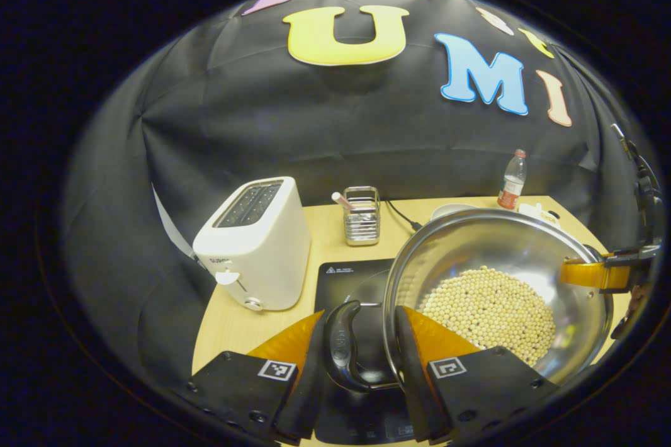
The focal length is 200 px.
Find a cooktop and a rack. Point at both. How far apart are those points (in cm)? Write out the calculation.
Cooktop: at (350, 277), depth ≈ 31.4 cm
Rack: at (360, 215), depth ≈ 44.2 cm
Difference in the image plane ≈ 12.0 cm
Depth difference = 44.2 − 31.4 = 12.8 cm
Total distance = √(difference in the image plane² + depth difference²) = √(12.0² + 12.8²) = 17.5 cm
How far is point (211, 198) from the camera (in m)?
0.53
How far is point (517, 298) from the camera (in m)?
0.17
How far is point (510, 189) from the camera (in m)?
0.46
